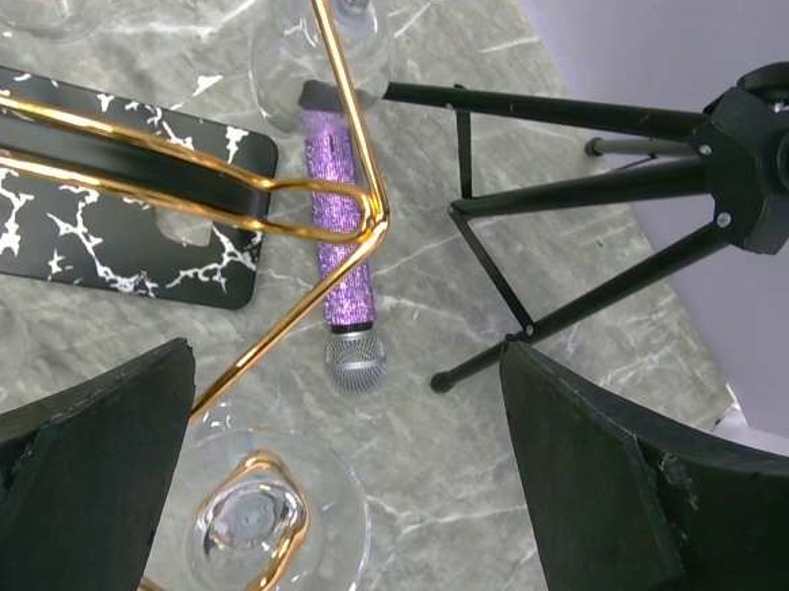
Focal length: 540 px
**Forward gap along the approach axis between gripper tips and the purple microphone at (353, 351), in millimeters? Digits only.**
149

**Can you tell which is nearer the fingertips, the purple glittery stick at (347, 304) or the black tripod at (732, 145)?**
black tripod

